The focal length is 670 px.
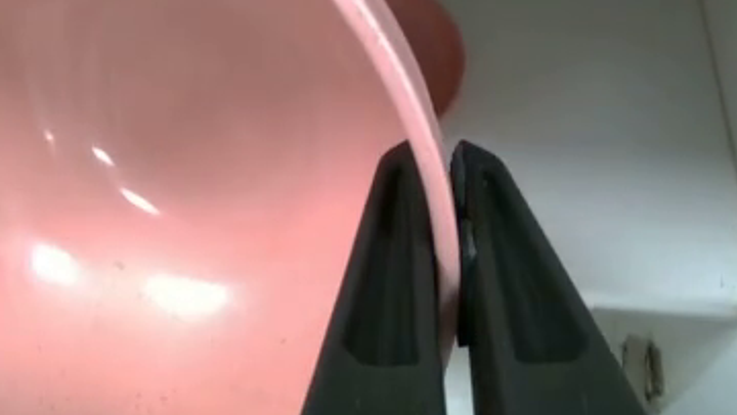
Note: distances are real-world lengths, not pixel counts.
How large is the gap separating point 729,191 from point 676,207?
0.03 m

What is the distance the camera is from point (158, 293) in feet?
0.56

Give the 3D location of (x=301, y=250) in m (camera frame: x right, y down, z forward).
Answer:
(-0.015, 0.010, 0.158)

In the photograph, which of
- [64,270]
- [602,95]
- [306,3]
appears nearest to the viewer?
[306,3]

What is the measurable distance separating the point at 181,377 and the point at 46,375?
3.1 cm

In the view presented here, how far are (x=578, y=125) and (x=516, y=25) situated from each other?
0.07m

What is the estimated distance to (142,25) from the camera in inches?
5.72

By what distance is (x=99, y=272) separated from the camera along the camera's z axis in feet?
0.56

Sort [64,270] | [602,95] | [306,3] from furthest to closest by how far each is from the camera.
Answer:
1. [602,95]
2. [64,270]
3. [306,3]

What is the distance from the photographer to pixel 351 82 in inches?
5.22

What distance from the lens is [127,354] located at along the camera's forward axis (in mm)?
166

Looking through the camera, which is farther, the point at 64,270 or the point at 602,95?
the point at 602,95

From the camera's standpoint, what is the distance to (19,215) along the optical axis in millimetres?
163

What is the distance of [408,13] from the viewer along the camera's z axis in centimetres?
35.0

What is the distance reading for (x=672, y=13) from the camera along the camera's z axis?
13.95 inches

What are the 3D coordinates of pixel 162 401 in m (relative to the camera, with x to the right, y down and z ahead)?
(-0.048, 0.046, 0.162)

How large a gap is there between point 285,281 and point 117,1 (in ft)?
0.24

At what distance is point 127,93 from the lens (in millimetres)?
156

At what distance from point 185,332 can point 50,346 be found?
0.03 meters

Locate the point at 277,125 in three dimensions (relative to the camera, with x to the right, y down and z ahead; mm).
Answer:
(-20, -18, 150)

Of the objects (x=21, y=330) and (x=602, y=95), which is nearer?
(x=21, y=330)

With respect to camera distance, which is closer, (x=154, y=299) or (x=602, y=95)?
(x=154, y=299)
